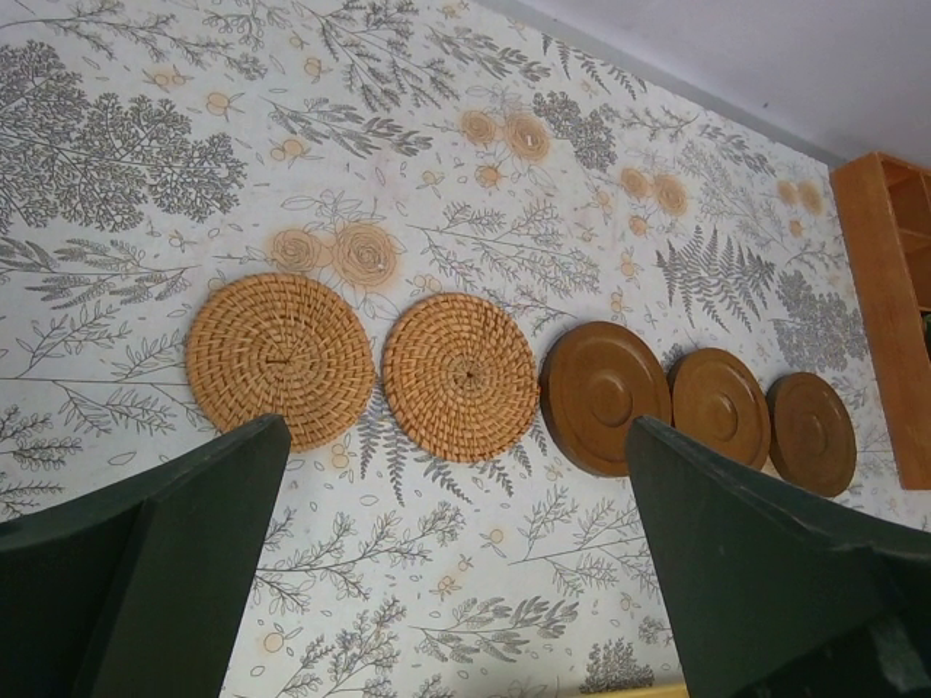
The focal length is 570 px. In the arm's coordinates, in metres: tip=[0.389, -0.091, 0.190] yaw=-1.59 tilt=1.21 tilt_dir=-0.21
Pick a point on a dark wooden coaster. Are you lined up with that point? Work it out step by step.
Dark wooden coaster: at (719, 400)
Where the gripper would land if it went straight down: (306, 477)
Offset right in the image ~ 0.315 m
Offset up in the image ~ 0.071 m
Image right, in the arm's axes = (cos(yaw), sin(yaw)) = (cos(-1.59), sin(-1.59)) = (-0.019, -1.000)
Image up, in the arm's axes = (-sin(yaw), cos(yaw)) = (1.000, -0.019)
Move = offset right * image right + offset up * image up = 0.315 * (-0.019, -1.000) + 0.071 * (1.000, -0.019) = (0.065, -0.316) m
Target = tip + move = (0.389, -0.091) + (0.065, -0.316) = (0.454, -0.407) m
Length of the move = sqrt(0.065**2 + (-0.316)**2) = 0.323 m
Lined up (within 0.02 m)? 0.323 >= 0.02, so no
